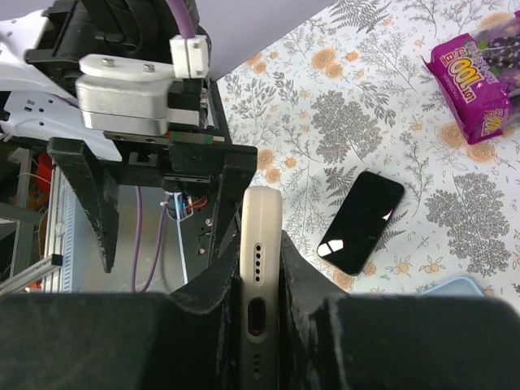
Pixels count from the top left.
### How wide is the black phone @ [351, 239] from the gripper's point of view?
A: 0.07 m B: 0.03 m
A

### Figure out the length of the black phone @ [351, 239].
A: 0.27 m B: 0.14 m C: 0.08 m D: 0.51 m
B

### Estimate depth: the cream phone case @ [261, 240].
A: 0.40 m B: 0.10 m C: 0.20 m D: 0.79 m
B

